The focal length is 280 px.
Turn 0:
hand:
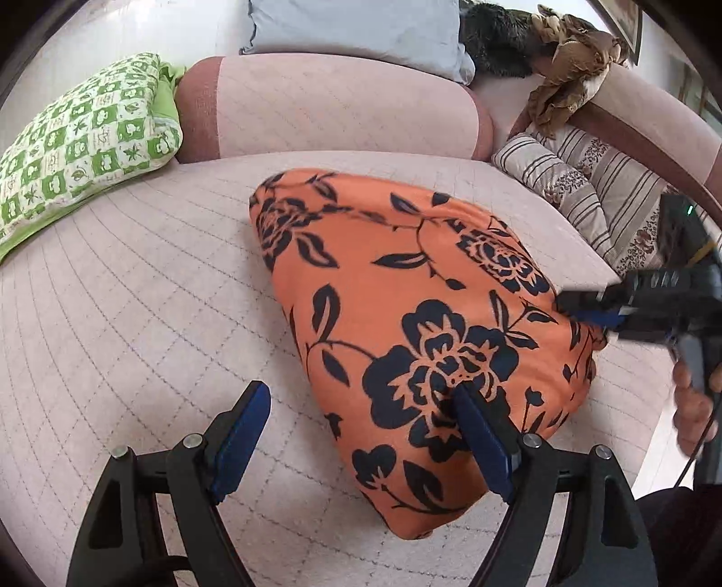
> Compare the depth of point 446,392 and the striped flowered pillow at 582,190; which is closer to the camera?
Point 446,392
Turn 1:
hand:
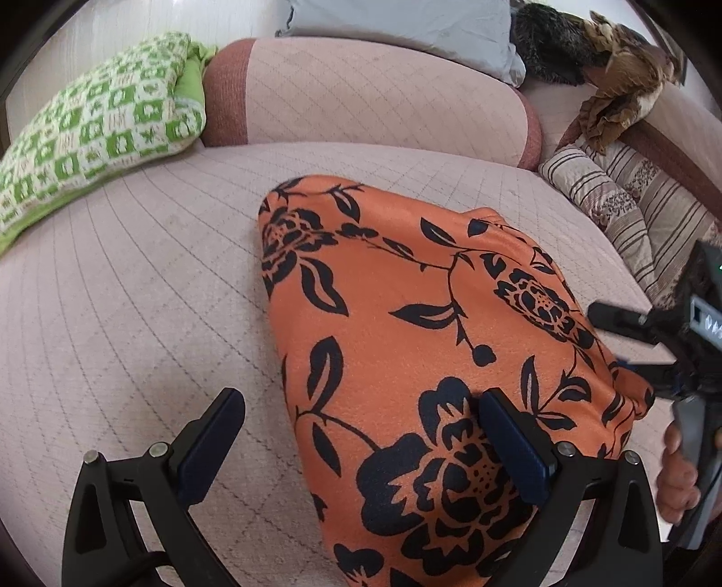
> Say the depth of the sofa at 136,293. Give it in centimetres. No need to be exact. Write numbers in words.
Seventeen centimetres
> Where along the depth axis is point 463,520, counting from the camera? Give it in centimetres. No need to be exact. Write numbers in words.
Seven centimetres
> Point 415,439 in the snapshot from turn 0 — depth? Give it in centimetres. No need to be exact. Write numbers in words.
Ten centimetres
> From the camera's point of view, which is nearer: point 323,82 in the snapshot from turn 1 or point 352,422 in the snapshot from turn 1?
Point 352,422 in the snapshot from turn 1
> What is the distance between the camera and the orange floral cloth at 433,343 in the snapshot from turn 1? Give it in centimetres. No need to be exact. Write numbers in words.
Eleven centimetres
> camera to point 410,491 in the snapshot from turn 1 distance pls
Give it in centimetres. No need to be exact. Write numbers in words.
Seven centimetres
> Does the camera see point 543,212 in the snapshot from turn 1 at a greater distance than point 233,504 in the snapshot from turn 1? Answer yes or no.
Yes
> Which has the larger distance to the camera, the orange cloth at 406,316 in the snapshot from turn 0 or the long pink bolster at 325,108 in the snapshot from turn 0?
The long pink bolster
